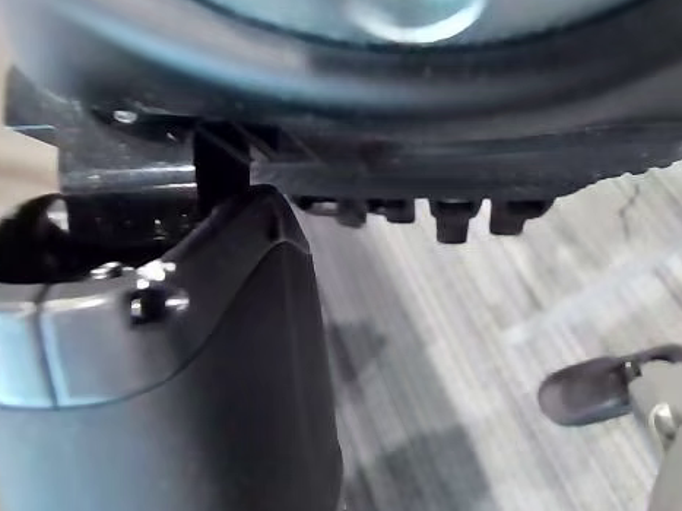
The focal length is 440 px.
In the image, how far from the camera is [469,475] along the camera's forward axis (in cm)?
56.4

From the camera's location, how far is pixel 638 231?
0.569 metres

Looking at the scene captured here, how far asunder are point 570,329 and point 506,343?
0.283 ft

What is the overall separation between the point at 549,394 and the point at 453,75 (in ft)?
1.923

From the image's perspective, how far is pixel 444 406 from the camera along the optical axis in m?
0.603

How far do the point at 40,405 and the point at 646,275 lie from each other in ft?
2.182

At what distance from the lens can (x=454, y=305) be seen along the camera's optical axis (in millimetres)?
638

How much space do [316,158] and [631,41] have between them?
1.71 inches

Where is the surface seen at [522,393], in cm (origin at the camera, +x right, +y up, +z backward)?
(24.0, -18.3, -56.5)

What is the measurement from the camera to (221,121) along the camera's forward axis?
58 millimetres

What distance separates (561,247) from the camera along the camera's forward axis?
60.2 cm

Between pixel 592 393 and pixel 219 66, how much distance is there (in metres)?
0.573

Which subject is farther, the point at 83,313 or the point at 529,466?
the point at 529,466

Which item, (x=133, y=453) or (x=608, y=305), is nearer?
(x=133, y=453)

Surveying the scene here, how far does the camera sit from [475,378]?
596 millimetres

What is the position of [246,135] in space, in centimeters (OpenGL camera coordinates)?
(-1.3, 1.6, -6.1)

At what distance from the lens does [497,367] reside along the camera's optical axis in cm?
58.9

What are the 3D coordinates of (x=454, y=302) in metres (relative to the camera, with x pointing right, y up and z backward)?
(0.169, -0.071, -0.639)

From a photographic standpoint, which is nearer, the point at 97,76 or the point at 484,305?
the point at 97,76

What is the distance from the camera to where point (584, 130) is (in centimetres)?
5.6

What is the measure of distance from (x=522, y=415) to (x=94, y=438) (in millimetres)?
602
